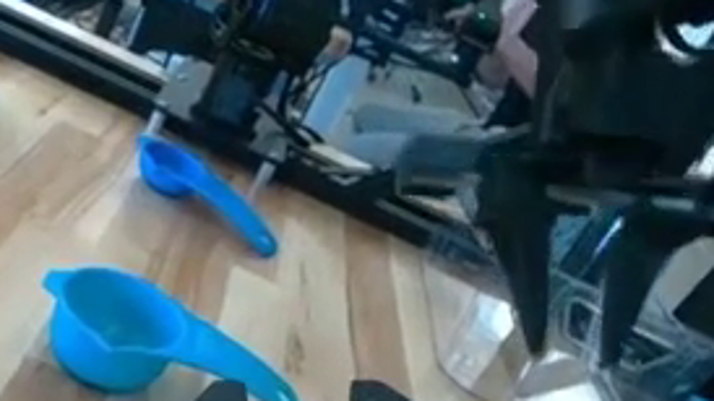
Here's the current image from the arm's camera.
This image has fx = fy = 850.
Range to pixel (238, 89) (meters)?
0.752

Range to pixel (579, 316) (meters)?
0.557

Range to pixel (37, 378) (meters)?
0.368

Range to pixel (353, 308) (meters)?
0.611

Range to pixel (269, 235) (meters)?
0.627

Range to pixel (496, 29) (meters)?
2.058

